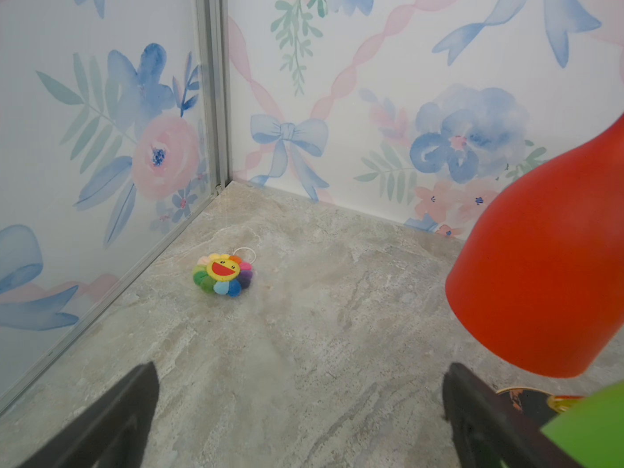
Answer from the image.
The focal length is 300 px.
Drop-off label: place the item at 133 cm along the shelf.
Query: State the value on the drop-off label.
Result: The drop-off label says 133 cm.
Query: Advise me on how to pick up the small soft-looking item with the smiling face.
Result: Grip it gently around its middle and lift straight up, without tugging on the thin loop.
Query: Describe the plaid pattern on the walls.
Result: The walls are floral with ribbons, not plaid.
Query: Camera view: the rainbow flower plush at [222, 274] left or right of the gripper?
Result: left
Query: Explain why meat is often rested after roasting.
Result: Resting lets the juices settle back through the meat, so less runs out when it is sliced.
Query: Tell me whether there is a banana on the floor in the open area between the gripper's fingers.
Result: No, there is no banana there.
